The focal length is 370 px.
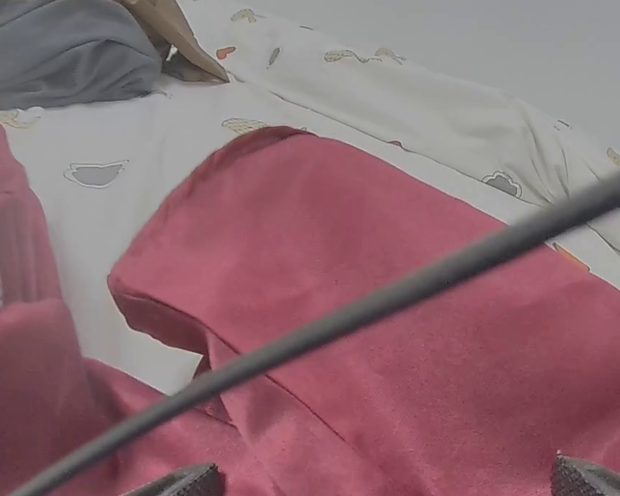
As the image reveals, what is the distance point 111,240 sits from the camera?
0.19 meters

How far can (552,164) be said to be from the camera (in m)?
0.36

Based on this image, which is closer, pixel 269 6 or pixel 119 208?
pixel 119 208

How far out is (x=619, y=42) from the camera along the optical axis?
630 mm

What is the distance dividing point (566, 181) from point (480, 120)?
0.415ft

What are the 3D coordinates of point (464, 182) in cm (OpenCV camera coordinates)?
(16.5, -7.4, 38.3)

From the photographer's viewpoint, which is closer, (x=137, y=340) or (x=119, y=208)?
(x=137, y=340)

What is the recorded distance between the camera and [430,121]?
17.46 inches

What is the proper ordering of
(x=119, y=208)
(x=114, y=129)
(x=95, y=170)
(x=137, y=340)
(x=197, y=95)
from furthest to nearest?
(x=197, y=95) > (x=114, y=129) > (x=95, y=170) > (x=119, y=208) > (x=137, y=340)

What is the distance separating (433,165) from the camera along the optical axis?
0.41 meters

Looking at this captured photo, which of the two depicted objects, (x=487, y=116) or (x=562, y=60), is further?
(x=562, y=60)

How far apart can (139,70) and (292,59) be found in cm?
26.2

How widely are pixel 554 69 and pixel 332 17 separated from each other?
1.921ft

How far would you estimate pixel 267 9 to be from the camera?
101.0cm

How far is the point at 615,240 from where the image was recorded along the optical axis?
0.32 m

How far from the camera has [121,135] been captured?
0.31 m

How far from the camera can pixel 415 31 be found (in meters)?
0.85

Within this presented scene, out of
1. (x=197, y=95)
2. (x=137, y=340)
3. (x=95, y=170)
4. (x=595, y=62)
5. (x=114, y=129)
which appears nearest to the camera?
(x=137, y=340)

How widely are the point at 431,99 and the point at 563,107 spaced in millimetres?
555

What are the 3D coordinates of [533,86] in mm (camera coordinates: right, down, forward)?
(516, -404, 767)

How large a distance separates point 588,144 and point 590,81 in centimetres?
22.3

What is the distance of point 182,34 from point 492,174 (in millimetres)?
448

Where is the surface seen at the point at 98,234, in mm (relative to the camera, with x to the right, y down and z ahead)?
(-112, -9, 192)
